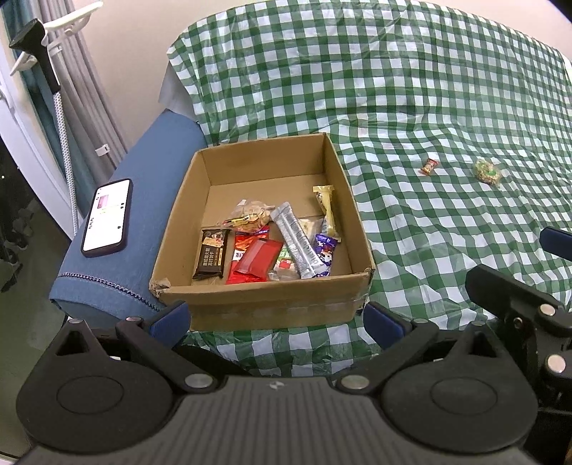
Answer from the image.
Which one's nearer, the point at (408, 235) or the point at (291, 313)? The point at (291, 313).
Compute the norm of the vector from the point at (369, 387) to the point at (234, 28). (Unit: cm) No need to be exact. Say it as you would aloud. Eighty-two centimetres.
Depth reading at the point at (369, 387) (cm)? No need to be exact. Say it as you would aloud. Six centimetres.
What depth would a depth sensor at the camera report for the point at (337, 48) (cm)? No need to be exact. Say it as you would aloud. Fifty-nine centimetres.
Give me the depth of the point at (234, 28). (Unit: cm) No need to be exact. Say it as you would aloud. Fifty-seven centimetres.
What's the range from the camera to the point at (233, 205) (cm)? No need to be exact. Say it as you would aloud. Fifty-five centimetres.
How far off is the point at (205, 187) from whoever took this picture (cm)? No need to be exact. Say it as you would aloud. Fifty-six centimetres.
